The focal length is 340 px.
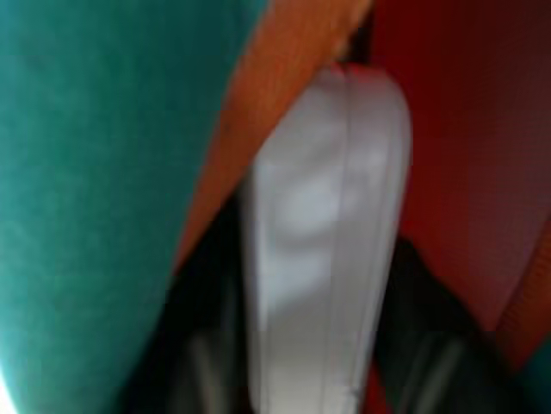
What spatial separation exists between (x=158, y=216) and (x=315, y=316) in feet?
0.116

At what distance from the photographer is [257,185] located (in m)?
0.060

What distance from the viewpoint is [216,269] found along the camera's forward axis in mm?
64

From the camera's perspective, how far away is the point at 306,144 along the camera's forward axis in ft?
0.192

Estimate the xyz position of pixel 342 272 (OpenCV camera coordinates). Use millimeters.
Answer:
(12, 12, 63)

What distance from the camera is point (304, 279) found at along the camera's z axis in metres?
0.063

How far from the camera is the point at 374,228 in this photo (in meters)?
0.061

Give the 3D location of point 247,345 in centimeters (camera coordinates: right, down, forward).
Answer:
(-0.6, 2.9, 7.0)

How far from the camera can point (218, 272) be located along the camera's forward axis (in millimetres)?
64

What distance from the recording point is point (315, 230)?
61mm

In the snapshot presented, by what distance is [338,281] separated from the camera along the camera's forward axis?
6.4cm

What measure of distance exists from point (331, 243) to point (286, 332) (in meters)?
0.021

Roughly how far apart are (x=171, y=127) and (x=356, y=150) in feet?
0.106

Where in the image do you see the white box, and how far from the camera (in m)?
(327, 224), 0.061 m

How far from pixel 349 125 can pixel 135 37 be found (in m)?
0.036
